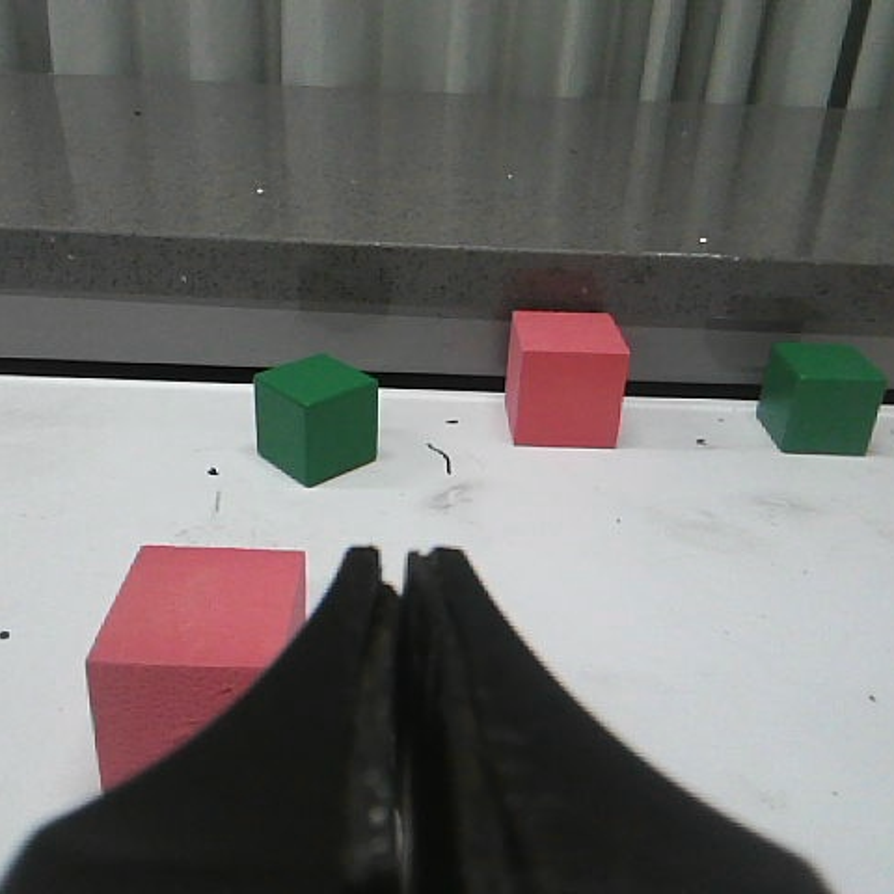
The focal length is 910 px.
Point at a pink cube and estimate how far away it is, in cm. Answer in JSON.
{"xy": [568, 358], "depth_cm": 50.6}
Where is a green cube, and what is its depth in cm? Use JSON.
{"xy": [315, 401], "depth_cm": 46.6}
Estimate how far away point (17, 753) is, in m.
0.321
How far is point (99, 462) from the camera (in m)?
0.499
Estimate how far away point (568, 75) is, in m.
1.124
